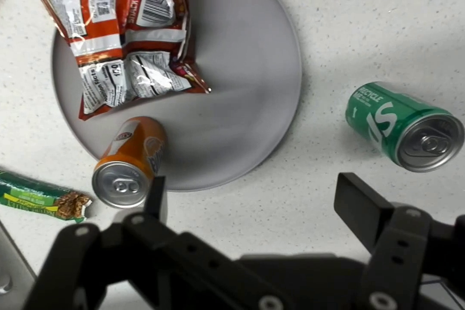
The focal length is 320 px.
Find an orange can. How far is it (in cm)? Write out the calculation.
Position in the image: (142, 137)
Edge pixels: (105, 151), (156, 173)
Size in pixels = sqrt((156 - 105)**2 + (173 - 151)**2) = 56 px
Real size ~ 5.2 cm
Depth = focal length * real size / size in pixels = 320 * 5.2 / 56 = 29.7 cm
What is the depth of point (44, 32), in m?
0.330
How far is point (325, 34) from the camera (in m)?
0.318
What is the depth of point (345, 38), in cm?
31.9
